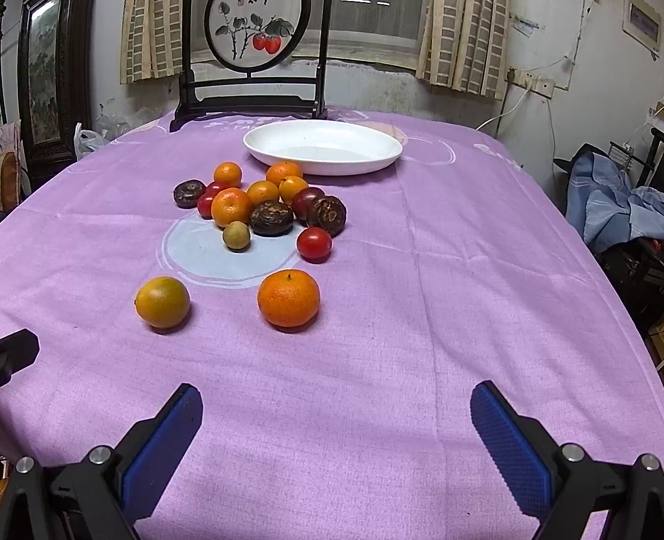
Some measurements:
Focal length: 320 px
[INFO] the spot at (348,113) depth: 0.737 m
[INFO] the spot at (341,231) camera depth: 0.330 m
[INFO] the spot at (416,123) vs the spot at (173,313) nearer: the spot at (173,313)
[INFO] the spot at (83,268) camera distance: 0.261 m
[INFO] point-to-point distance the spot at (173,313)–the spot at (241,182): 0.236 m
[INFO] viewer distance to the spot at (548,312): 0.249 m
